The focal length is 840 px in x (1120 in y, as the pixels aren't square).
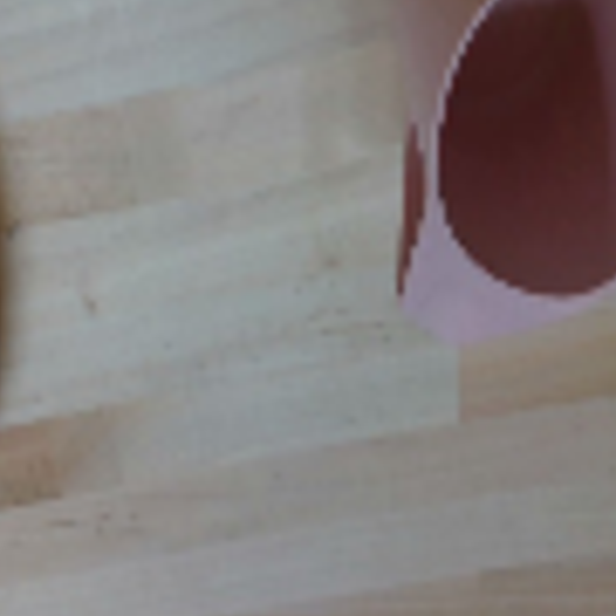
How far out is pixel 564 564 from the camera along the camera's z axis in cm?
42.9

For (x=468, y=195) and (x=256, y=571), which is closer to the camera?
(x=468, y=195)

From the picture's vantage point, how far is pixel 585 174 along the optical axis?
0.913 feet

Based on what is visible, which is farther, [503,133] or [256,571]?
[256,571]

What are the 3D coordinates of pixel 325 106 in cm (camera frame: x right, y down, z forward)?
(0.7, -6.0, 33.3)

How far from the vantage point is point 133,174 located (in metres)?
0.34

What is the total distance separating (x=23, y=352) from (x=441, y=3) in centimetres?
22.5

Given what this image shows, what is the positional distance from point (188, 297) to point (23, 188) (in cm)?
7.6

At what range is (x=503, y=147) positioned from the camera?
308 mm

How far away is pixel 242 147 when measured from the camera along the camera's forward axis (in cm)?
33.9

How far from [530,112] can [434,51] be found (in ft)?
0.28

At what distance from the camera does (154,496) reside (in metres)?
0.41

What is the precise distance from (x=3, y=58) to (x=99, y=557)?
19.4 cm

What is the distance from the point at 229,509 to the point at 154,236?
0.380ft

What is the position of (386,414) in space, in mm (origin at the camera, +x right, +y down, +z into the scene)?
(36, 36, 391)

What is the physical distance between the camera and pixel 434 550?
0.42 meters

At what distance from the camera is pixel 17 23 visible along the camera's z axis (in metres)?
0.32

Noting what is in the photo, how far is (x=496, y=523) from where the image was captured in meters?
0.42

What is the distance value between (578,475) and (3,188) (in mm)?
277

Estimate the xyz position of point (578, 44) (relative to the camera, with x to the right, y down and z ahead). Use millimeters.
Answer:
(98, -72, 308)
